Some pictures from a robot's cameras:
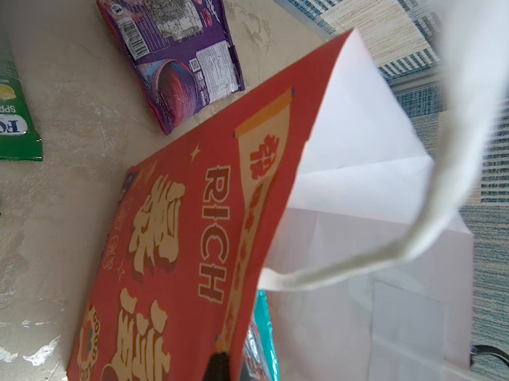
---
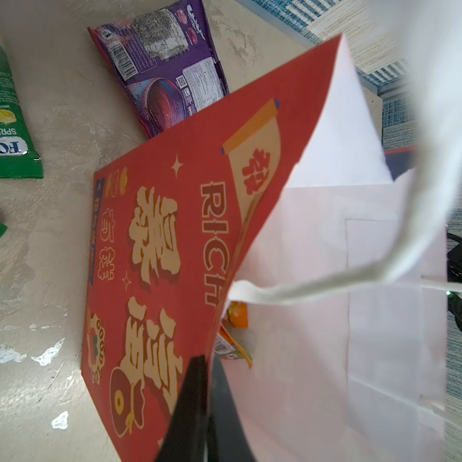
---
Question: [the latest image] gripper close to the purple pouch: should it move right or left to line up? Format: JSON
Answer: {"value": "left"}

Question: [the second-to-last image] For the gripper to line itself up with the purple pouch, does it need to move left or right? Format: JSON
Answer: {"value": "left"}

